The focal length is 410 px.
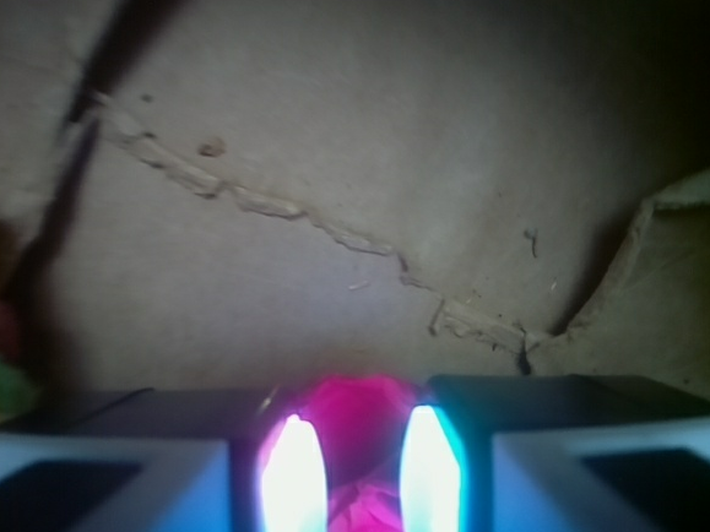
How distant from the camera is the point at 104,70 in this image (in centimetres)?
7.2

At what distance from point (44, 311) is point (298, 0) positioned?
7.9 cm

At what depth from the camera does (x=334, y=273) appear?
8.4cm

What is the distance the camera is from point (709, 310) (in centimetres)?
9.0

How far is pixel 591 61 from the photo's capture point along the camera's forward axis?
8.4 centimetres

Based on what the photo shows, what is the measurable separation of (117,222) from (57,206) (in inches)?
0.47

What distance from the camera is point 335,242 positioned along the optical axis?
0.083 metres

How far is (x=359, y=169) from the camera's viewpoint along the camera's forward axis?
0.082 meters

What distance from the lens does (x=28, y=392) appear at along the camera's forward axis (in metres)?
0.061

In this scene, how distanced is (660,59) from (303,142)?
0.081 metres

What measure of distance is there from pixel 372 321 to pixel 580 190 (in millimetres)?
54

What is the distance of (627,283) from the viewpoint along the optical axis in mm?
86

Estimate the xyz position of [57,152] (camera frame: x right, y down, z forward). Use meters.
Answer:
(-0.053, -0.020, 0.067)

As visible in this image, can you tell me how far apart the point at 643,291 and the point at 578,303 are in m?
0.014

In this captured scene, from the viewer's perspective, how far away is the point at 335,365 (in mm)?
86

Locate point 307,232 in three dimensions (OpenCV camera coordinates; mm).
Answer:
(-10, -7, 82)

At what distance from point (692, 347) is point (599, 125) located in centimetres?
5.8

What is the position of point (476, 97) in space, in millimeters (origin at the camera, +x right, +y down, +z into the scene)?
(25, -35, 83)
